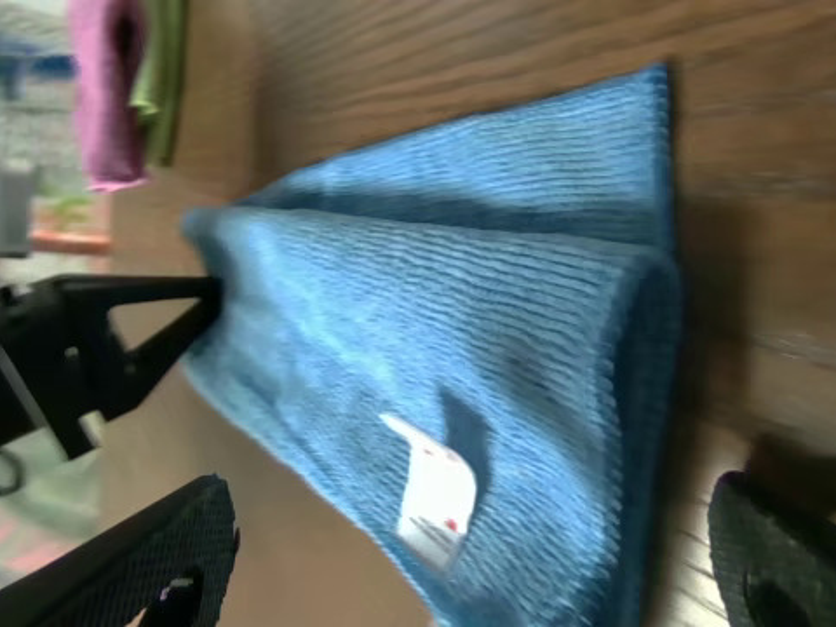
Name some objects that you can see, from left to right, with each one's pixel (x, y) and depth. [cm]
- pink towel: [107, 35], 41.4 cm
- green towel: [157, 87], 43.4 cm

